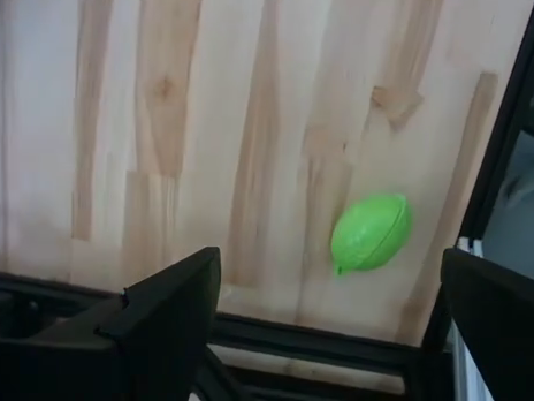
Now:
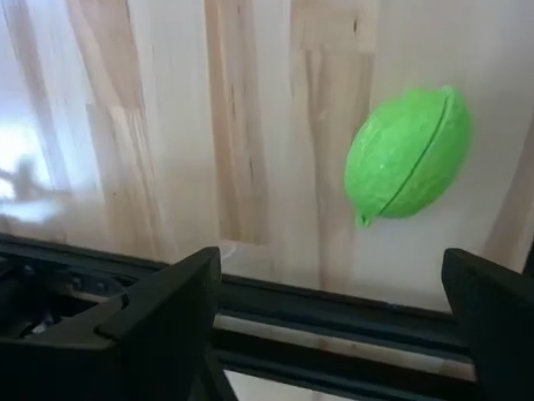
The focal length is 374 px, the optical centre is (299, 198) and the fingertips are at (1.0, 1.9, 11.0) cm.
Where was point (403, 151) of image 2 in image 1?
[377, 228]
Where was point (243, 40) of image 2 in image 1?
[268, 145]
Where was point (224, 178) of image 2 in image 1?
[234, 236]
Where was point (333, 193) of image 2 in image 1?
[315, 253]
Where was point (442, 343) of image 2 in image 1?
[387, 362]
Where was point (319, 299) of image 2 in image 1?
[292, 331]
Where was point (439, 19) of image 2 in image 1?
[395, 150]
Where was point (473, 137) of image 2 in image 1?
[411, 225]
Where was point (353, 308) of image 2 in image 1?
[319, 337]
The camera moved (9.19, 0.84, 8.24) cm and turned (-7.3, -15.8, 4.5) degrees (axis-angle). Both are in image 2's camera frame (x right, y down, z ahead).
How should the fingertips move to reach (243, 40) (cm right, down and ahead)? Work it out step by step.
In image 1: (268, 145)
Lens distortion: small
With the camera's turn undone = (268, 145) rotated by (7.3, 15.8, -4.5) degrees = (366, 92)
Parallax in x = 366 - 243 = 123 px
Pixels from centre = 366 - 299 = 67 px
Depth = (focal length * move right - pixels from centre * move ahead) / parallax = (374 * 9.19 - 67 * 8.24) / 123 = (3437.06 - 552.08) / 123 = 2884.98 / 123 = 23.5 cm
Right of the camera = (x - centre x) * depth / focal length = (243 - 299) * 23.5 / 374 = -3.5 cm
Down from the camera = (y - centre y) * depth / focal length = (40 - 198) * 23.5 / 374 = -9.9 cm
From the fingertips = (right, down, depth) - fingertips = (-3.5, -9.9, 23.5) - (1.0, 1.9, 11.0) = (-4.5, -11.8, 12.5) cm
Would closing now pinch that exact spot? no
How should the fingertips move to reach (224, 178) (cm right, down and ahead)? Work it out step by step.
In image 1: (234, 236)
Lens distortion: small
With the camera's turn undone = (234, 236) rotated by (7.3, 15.8, -4.5) degrees = (339, 189)
Parallax in x = 339 - 224 = 115 px
Pixels from centre = 339 - 299 = 40 px
Depth = (focal length * move right - pixels from centre * move ahead) / parallax = (374 * 9.19 - 40 * 8.24) / 115 = (3437.06 - 329.6) / 115 = 3107.46 / 115 = 27.0 cm
Right of the camera = (x - centre x) * depth / focal length = (224 - 299) * 27.0 / 374 = -5.4 cm
Down from the camera = (y - centre y) * depth / focal length = (178 - 198) * 27.0 / 374 = -1.4 cm
From the fingertips = (right, down, depth) - fingertips = (-5.4, -1.4, 27.0) - (1.0, 1.9, 11.0) = (-6.4, -3.3, 16.0) cm
Would closing now pinch that exact spot? no
